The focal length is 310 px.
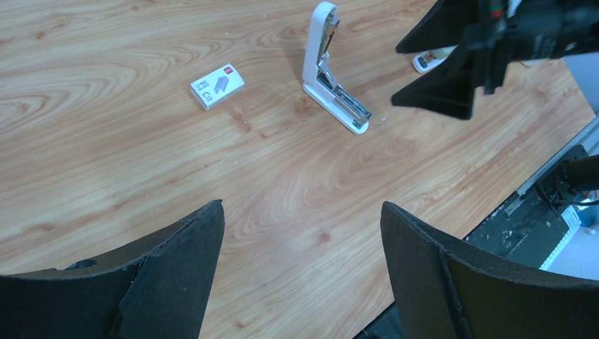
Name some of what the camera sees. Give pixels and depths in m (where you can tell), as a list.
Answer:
- stapler (328, 70)
- small white box (216, 86): 0.341 m

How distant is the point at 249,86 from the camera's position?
1.234 feet

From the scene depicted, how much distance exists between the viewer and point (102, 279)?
0.058m

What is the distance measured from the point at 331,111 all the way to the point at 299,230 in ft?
0.531

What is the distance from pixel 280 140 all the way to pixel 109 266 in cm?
31.0

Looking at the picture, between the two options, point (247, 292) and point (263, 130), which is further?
point (263, 130)

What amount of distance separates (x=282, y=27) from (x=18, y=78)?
0.294 m

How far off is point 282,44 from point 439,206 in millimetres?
322

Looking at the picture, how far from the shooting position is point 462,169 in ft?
1.595

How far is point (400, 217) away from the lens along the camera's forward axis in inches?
4.75

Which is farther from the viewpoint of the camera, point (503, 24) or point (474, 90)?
point (474, 90)

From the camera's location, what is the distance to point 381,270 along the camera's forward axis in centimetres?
38.5

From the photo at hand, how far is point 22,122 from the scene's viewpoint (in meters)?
0.277

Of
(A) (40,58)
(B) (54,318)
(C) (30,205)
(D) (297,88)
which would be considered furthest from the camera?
(D) (297,88)

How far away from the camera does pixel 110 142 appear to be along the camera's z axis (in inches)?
11.87

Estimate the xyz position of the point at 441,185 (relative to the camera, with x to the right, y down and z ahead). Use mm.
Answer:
(207, 20, 461)

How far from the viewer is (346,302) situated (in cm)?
35.7

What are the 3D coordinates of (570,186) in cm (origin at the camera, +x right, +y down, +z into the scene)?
(49.2, 2.7, 56.0)
